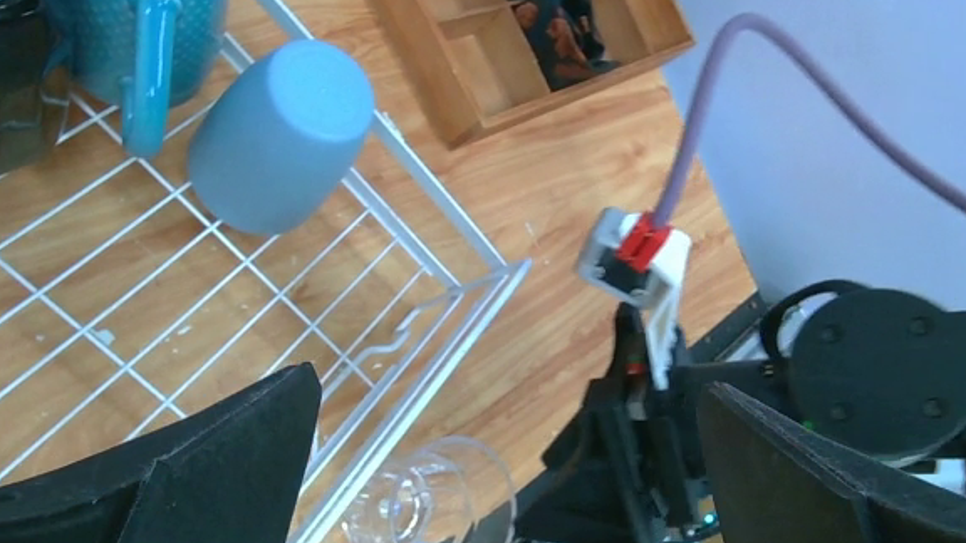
Is the rack seen at (119, 309) sitting left or right of the fingertips?
[A] right [B] left
Answer:
[B]
Is the dark mug seen at (15, 14) sitting left or right of the fingertips?
[A] right [B] left
Answer:
[B]
Is the light blue tumbler seen at (275, 144) sitting left or right of the fingertips?
[A] left [B] right
Answer:
[A]
